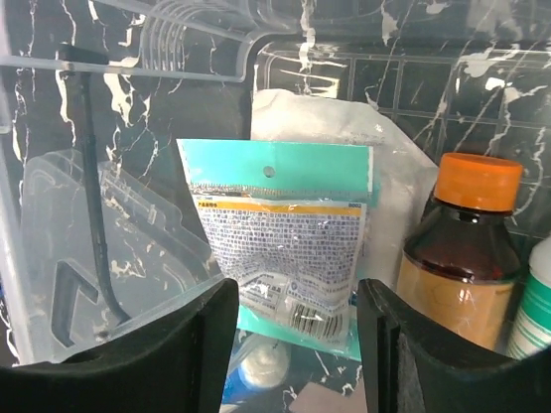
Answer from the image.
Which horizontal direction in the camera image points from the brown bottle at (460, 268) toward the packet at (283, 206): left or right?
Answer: left
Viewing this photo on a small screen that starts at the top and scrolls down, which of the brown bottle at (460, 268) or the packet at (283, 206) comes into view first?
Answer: the packet
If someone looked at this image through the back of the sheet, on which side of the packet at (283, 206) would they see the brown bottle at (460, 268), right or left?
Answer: left
